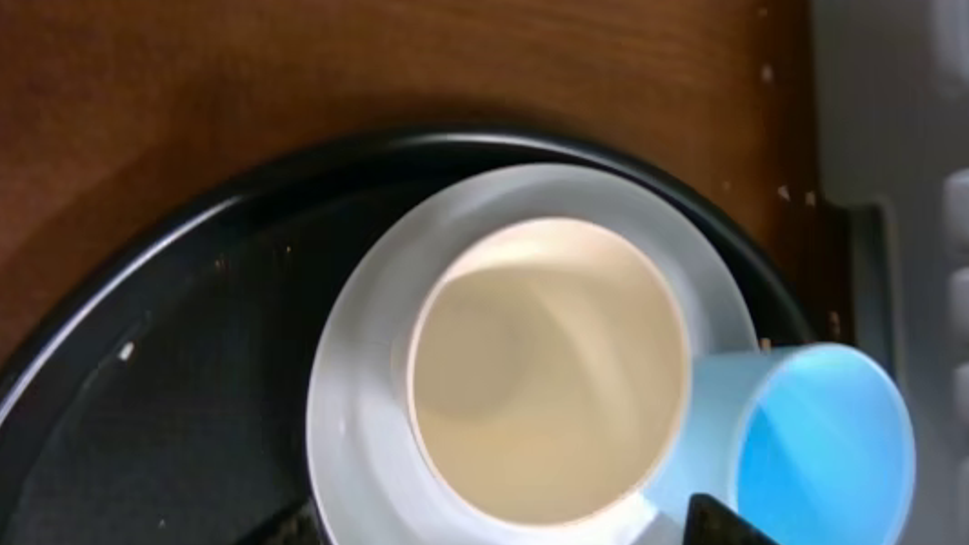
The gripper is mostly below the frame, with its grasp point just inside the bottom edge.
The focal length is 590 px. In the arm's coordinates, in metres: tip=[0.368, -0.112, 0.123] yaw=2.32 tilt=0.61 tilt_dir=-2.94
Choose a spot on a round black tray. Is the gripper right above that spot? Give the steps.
Round black tray: at (124, 462)
Where the gripper would land: (382, 429)
Gap right in the image ~ -0.082 m
Gap up in the image ~ -0.008 m
Image right, in the arm's axes = (cos(yaw), sin(yaw)) = (cos(2.32), sin(2.32)) = (-0.681, 0.732)
Image up, in the arm's axes = (-sin(yaw), cos(yaw)) = (-0.732, -0.681)
Move = gap right * image right + gap up * image up = -0.082 * (-0.681, 0.732) + (-0.008) * (-0.732, -0.681) = (0.062, -0.055) m
Target = tip + move = (0.368, -0.112) + (0.062, -0.055) = (0.430, -0.167) m
Distance to move = sqrt(0.062**2 + (-0.055)**2) = 0.083 m
Lined up (within 0.02 m)? 0.083 >= 0.02, so no
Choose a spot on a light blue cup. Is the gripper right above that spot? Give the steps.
Light blue cup: at (793, 445)
Where the gripper would land: (382, 429)
Gap right in the image ~ 0.142 m
Gap up in the image ~ -0.005 m
Image right, in the arm's axes = (cos(yaw), sin(yaw)) = (cos(2.32), sin(2.32)) = (-0.681, 0.732)
Image up, in the arm's axes = (-sin(yaw), cos(yaw)) = (-0.732, -0.681)
Move = gap right * image right + gap up * image up = 0.142 * (-0.681, 0.732) + (-0.005) * (-0.732, -0.681) = (-0.093, 0.107) m
Target = tip + move = (0.368, -0.112) + (-0.093, 0.107) = (0.275, -0.005) m
Distance to move = sqrt((-0.093)**2 + 0.107**2) = 0.142 m
Lined up (within 0.02 m)? 0.142 >= 0.02, so no
